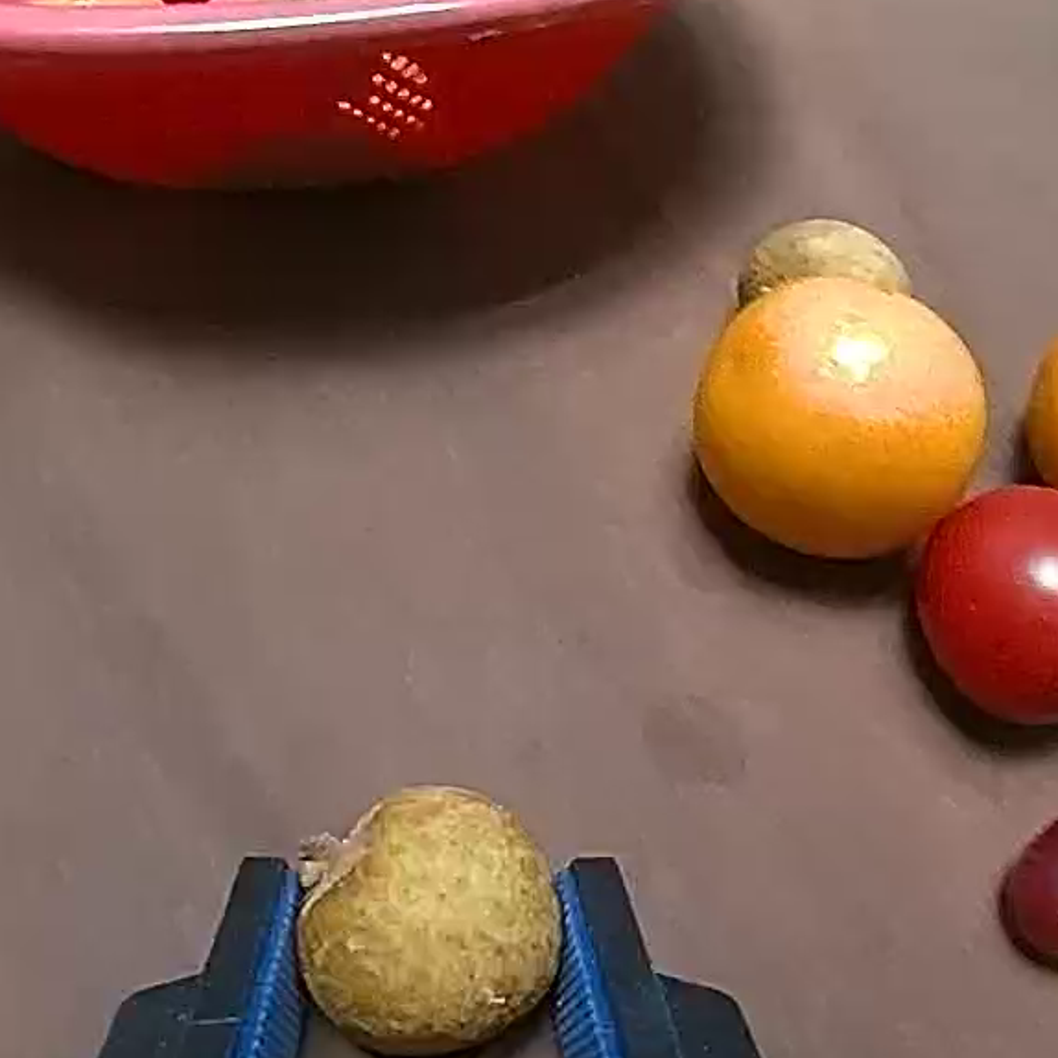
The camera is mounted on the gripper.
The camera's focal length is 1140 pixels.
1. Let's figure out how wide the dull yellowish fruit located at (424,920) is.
It's about 26 mm across.
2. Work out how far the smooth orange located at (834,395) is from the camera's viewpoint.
The smooth orange located at (834,395) sits about 131 mm away.
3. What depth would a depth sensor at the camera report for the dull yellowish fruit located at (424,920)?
105 mm.
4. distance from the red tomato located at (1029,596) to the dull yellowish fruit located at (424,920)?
Approximately 83 mm.
